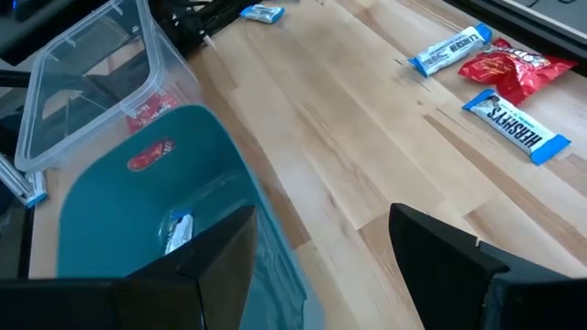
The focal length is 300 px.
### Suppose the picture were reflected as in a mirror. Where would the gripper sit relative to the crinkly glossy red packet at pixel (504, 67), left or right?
Right.

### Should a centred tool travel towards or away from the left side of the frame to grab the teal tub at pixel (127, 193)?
Towards.

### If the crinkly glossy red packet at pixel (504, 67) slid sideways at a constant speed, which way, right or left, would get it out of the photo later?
Left.

